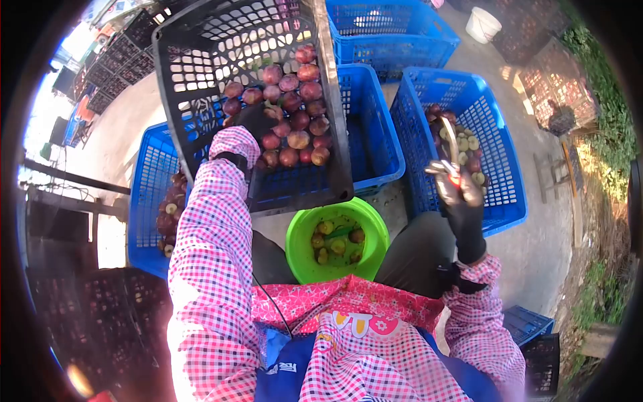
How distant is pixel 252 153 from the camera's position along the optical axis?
0.382 meters

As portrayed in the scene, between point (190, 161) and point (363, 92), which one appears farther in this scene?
point (363, 92)

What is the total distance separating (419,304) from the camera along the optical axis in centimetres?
35.4

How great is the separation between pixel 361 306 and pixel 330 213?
0.395 metres

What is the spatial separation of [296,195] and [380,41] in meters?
0.631

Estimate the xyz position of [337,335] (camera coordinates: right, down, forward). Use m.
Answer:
(0.009, 0.176, 0.242)

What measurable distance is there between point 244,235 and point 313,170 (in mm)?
317

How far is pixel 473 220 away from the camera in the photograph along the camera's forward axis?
249 millimetres

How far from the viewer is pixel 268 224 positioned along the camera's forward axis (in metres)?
0.786

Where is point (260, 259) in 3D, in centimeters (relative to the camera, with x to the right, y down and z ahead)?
(-17.5, 13.2, 48.0)

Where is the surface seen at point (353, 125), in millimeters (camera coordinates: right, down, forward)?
(89, -319, 766)

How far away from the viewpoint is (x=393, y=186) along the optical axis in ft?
2.498

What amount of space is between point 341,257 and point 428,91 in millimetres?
702

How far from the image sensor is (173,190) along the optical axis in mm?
726

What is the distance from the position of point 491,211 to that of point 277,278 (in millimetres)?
790

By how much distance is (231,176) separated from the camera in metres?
0.299

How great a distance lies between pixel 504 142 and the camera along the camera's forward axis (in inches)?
19.32

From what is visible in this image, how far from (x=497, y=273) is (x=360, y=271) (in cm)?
51.2

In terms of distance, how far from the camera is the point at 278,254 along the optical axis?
0.524 metres
